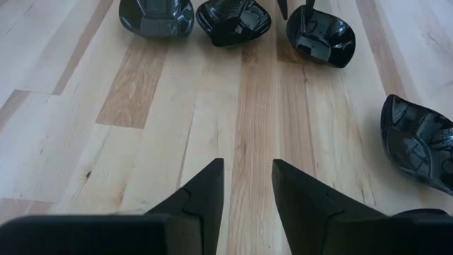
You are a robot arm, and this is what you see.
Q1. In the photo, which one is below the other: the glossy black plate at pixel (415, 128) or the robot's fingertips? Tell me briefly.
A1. The robot's fingertips appear below the glossy black plate at pixel (415, 128) in the photo.

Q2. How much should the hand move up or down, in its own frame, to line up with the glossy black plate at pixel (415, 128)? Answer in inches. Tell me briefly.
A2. You'd move 0.9 inches down.

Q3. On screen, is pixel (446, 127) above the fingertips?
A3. Yes.

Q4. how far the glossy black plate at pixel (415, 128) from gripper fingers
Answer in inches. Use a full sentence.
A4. The gap between the jaw tips and the glossy black plate at pixel (415, 128) is about 8.2 inches.

